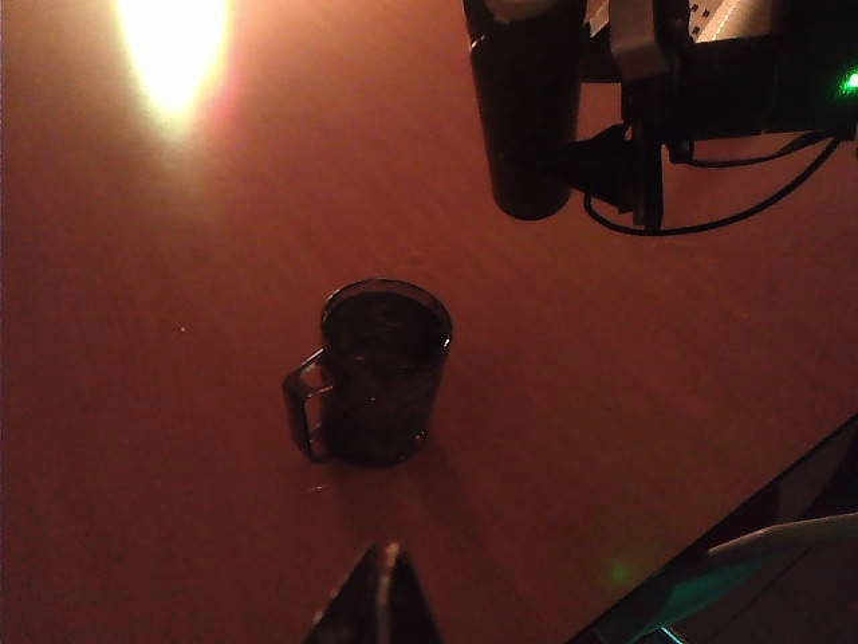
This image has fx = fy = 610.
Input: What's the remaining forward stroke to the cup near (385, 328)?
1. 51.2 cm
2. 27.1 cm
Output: 2
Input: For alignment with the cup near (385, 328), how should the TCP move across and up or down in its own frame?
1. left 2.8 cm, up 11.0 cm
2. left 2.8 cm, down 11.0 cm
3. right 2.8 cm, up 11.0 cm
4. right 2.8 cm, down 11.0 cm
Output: 2
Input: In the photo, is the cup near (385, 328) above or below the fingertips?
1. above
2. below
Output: 1
